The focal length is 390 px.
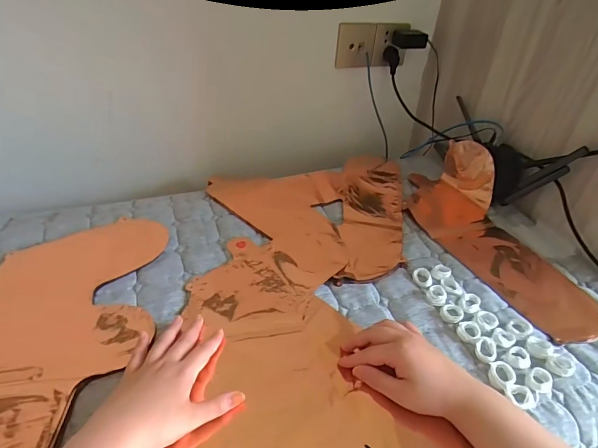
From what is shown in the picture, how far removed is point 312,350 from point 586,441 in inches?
13.04

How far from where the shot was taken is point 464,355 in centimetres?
47.8

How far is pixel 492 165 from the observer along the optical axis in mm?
693

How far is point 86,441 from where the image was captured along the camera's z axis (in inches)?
13.77

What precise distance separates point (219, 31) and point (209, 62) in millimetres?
65

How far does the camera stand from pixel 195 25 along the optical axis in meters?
0.795

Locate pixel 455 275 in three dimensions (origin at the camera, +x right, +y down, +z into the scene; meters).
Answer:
(0.245, 0.081, 0.587)

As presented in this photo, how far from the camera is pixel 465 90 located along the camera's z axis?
0.787 metres

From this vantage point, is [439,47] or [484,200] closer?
[484,200]

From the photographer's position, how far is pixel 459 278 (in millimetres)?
583

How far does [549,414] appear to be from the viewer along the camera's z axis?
42.3cm

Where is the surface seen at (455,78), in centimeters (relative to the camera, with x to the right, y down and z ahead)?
(33.8, -31.3, 80.6)

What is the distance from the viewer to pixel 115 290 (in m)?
0.554

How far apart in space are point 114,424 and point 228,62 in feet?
2.326

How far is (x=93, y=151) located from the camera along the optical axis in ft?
2.565

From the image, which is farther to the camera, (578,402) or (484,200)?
(484,200)

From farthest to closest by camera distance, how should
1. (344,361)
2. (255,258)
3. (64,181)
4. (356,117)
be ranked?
(356,117)
(64,181)
(255,258)
(344,361)

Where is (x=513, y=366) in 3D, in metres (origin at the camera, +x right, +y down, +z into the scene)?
(0.265, 0.175, 0.460)

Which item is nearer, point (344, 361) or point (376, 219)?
point (344, 361)

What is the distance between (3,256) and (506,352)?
0.713 metres

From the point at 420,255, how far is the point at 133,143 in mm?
614

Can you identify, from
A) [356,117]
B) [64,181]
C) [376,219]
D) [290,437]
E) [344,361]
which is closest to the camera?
[290,437]

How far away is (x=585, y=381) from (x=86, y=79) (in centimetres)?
92.4
